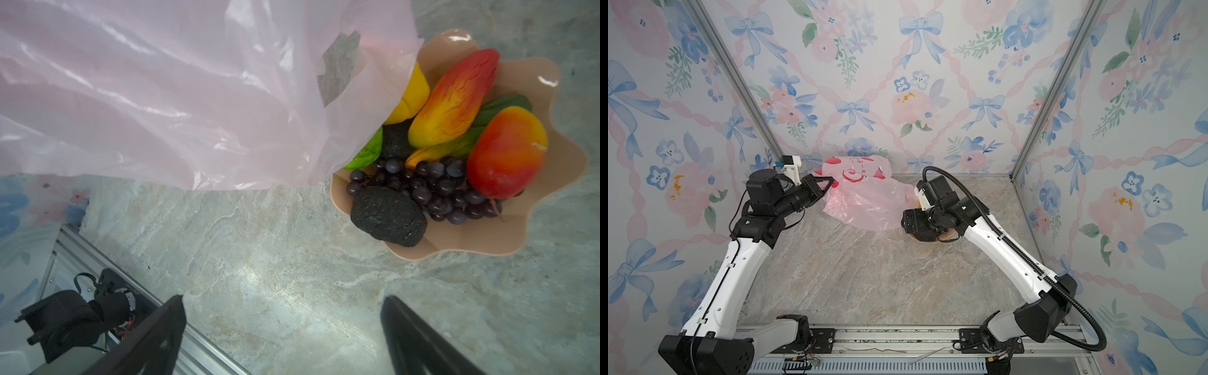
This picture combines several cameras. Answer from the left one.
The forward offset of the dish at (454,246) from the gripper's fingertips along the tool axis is 0.127 meters.
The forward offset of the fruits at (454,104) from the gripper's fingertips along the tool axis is 0.169 meters.
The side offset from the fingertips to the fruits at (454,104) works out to 0.172 meters to the right.
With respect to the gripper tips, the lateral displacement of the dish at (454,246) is 0.191 meters to the right.
